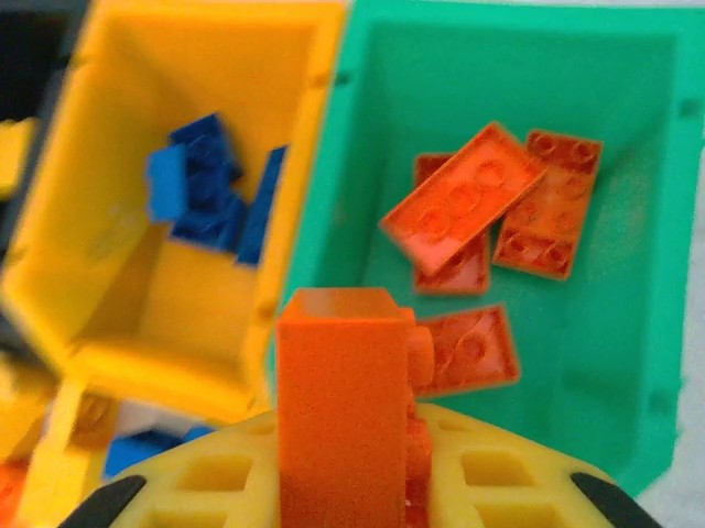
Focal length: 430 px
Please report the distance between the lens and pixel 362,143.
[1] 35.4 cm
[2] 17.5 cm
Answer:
2
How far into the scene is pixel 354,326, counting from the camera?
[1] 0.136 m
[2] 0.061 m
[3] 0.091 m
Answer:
2
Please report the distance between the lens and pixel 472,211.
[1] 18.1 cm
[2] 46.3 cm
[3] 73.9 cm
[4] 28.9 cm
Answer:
1
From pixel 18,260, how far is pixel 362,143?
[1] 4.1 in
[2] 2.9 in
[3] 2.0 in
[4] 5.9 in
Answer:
4
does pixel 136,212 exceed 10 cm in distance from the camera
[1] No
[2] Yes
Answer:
2
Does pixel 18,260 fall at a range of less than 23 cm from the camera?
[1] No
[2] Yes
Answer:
2
